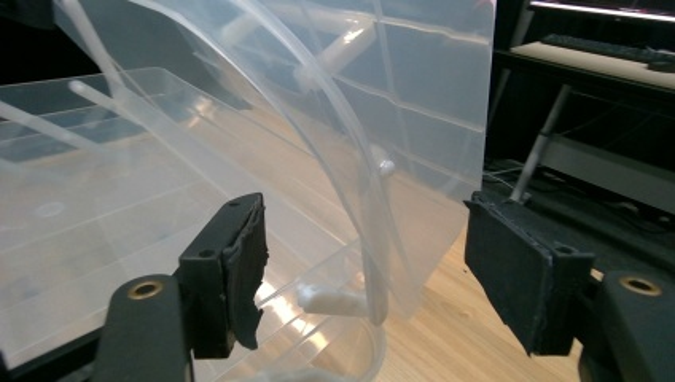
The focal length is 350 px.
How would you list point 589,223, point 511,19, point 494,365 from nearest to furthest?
point 494,365, point 589,223, point 511,19

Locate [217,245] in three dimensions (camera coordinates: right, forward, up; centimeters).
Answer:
(-2.4, 6.8, -1.1)

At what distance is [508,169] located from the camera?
193.8 centimetres

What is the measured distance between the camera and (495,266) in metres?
0.090

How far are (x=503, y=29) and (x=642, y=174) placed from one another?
99.0 centimetres

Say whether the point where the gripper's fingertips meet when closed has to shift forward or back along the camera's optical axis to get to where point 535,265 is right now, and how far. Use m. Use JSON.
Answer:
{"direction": "back", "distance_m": 0.039}

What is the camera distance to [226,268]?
6.5 cm

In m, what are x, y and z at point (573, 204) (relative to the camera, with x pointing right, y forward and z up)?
(1.196, 1.733, -0.067)

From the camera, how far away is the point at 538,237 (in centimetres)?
7.7

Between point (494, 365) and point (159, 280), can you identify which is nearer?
point (159, 280)

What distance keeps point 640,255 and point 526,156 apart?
0.731m

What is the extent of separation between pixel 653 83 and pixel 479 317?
37.29 inches

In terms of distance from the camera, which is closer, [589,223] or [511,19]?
[589,223]

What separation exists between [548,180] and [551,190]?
105mm

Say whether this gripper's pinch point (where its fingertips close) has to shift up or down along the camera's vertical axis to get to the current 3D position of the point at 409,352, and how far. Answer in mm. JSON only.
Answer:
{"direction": "down", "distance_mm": 134}

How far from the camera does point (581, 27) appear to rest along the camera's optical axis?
58.45 inches

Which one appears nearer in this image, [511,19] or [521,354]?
[521,354]

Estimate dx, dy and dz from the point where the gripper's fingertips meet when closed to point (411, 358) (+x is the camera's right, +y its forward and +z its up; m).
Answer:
(0.055, 0.182, -0.137)

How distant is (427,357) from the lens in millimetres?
297

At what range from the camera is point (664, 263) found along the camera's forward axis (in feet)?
4.673

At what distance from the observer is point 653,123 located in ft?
4.874

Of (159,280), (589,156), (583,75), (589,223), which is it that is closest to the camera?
(159,280)

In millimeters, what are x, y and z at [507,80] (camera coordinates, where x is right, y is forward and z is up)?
(927, 1876, 604)

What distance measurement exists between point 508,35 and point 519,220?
2.123 m

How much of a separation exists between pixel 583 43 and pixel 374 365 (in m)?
1.426

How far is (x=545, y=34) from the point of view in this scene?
1737 millimetres

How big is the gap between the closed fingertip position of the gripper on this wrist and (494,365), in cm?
26.6
